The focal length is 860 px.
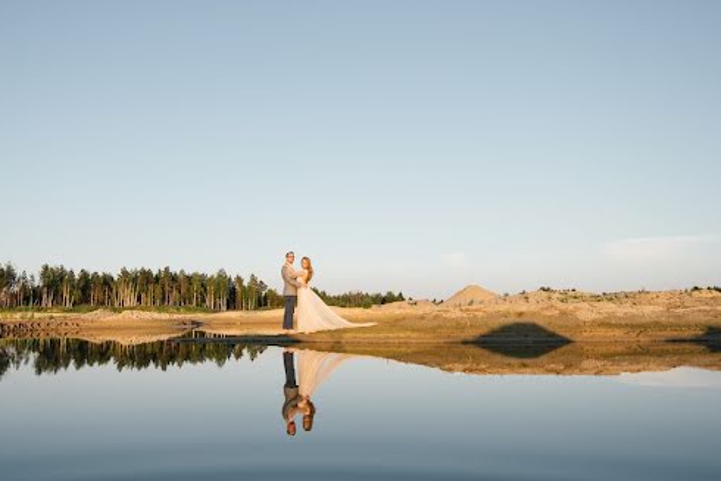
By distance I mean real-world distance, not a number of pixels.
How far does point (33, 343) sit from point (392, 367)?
2649 cm

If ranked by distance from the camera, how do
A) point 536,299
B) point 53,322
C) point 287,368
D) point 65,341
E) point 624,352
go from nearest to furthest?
point 287,368
point 624,352
point 65,341
point 536,299
point 53,322

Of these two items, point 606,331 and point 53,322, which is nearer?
point 606,331

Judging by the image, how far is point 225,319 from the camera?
73.7 meters

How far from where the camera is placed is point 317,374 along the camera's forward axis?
74.3ft

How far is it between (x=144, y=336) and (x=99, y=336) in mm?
3074

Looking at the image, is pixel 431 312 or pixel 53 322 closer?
pixel 431 312

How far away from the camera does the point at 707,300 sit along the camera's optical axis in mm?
50102

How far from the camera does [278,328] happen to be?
173 feet

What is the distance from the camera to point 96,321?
75.3m

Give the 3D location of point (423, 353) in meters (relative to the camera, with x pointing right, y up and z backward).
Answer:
(2.09, -3.87, -29.71)

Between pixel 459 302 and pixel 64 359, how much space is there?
40.3 meters

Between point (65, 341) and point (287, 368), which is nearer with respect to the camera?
point (287, 368)

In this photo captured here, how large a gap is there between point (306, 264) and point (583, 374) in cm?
1572

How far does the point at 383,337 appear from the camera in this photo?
36.0 m

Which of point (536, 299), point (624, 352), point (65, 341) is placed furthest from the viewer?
point (536, 299)

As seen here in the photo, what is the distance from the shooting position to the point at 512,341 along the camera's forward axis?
3429cm

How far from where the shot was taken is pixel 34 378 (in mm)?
24016

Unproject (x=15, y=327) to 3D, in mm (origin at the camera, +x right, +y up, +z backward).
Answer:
(-26351, -6681, -64443)

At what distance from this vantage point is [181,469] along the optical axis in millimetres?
10896

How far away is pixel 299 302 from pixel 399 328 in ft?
15.2

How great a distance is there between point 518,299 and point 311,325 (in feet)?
73.0

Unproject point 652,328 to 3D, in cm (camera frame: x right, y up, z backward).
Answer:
(1181, -360, -3614)
